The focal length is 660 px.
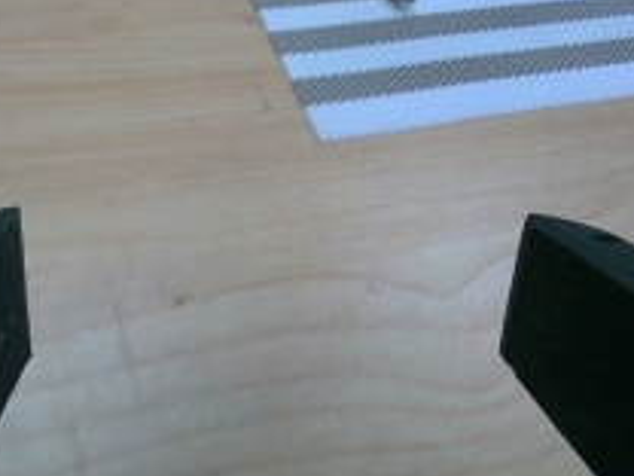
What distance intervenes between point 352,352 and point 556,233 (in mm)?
72

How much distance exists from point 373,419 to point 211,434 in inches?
1.43

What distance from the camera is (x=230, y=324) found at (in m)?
0.157

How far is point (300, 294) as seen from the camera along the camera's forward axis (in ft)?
0.543

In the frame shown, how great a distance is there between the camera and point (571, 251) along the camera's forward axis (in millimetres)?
94

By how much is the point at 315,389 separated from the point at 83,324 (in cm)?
5.6

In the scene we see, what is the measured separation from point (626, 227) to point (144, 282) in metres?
0.134

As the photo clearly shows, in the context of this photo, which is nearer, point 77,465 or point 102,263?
point 77,465

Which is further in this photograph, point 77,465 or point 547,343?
point 77,465

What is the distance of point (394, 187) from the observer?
0.626 ft

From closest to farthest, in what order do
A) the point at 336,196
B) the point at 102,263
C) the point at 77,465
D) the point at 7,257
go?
the point at 7,257 < the point at 77,465 < the point at 102,263 < the point at 336,196

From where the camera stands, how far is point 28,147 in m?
0.174

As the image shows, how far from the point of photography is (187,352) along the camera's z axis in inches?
5.94

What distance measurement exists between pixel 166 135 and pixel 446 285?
86 mm

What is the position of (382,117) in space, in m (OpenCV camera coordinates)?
(0.019, -0.036, 0.205)

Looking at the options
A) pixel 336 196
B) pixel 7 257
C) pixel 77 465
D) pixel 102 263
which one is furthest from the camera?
pixel 336 196

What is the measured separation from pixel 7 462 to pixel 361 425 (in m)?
0.076

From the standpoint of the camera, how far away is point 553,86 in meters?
0.227

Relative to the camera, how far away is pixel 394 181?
7.55 inches

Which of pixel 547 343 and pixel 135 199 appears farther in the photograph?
pixel 135 199

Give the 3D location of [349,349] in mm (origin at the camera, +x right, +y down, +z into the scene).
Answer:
(7, 26, 160)

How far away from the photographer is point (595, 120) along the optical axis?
0.222 m

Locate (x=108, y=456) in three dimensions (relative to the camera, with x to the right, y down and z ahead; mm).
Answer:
(-44, 46, 134)
